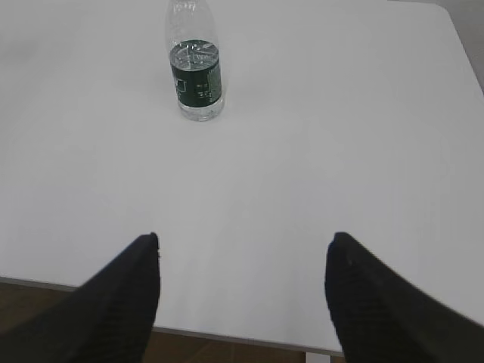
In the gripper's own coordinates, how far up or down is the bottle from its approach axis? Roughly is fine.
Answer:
1 cm up.
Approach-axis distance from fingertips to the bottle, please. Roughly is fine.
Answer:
About 31 cm.
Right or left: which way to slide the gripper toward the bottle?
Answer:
Left.
